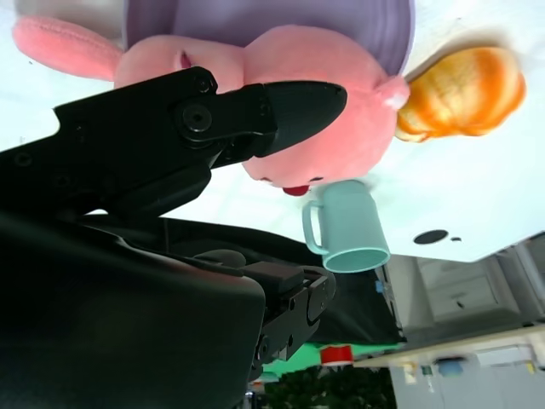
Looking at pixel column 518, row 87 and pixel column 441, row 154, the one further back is pixel column 441, row 154.
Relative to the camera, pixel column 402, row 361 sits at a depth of 208cm.
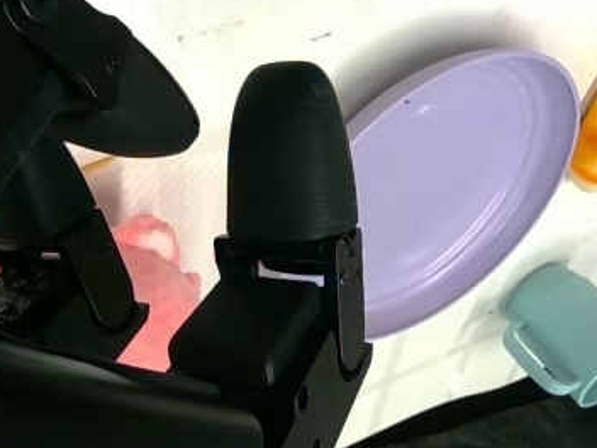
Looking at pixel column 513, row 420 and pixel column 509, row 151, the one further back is pixel column 513, row 420.
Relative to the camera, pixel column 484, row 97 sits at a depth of 35cm.
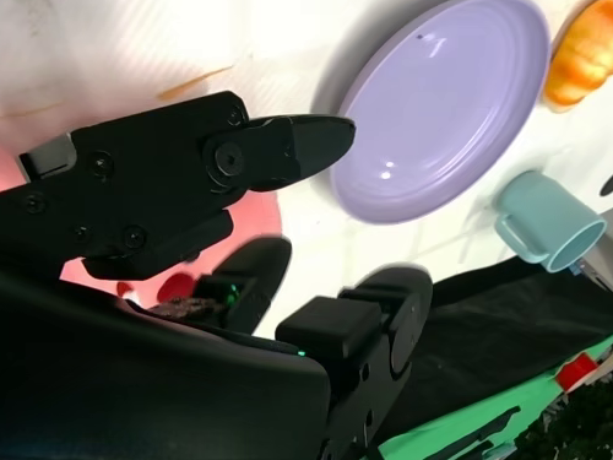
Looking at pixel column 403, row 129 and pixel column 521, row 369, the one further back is pixel column 521, row 369.
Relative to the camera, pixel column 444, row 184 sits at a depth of 43cm.
